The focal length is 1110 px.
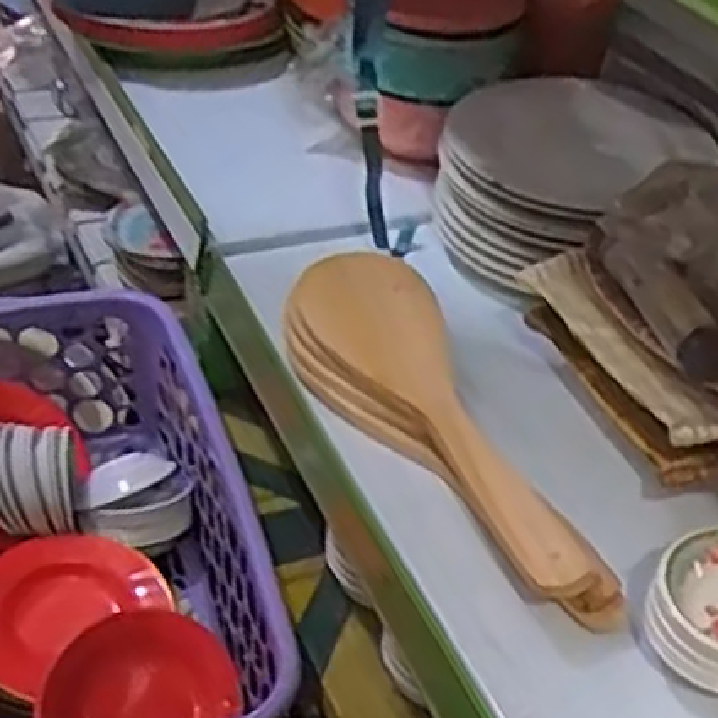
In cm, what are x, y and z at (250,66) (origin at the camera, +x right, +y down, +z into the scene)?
(-10.0, -27.1, 110.1)

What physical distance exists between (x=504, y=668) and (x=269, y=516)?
30.6 centimetres

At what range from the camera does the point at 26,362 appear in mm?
980

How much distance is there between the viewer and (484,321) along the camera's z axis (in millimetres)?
818

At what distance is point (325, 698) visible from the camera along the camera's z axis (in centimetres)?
68.4

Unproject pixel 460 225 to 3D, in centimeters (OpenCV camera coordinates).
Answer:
(7.8, -9.9, 86.1)

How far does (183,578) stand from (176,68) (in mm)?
485

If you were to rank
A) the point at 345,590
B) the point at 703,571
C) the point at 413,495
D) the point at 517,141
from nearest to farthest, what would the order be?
the point at 703,571 < the point at 413,495 < the point at 345,590 < the point at 517,141

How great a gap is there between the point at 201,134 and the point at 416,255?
1.113 feet

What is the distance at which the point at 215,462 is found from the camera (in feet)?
2.879

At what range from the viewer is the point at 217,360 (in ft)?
2.990

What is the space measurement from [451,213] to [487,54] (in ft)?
0.483

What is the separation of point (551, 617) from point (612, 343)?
18.2 centimetres

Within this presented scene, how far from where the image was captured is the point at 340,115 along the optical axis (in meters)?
0.994

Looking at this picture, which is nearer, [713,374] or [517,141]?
[713,374]

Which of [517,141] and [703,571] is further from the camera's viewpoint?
[517,141]

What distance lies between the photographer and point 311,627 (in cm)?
75.4

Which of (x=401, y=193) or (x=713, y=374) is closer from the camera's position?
(x=713, y=374)

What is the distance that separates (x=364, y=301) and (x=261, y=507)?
0.193 meters

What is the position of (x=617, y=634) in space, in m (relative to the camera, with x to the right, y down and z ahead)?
(0.139, 0.148, 0.579)

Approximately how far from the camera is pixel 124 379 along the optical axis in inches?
39.07

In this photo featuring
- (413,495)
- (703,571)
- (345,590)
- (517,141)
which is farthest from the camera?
(517,141)

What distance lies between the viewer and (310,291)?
76.8 cm
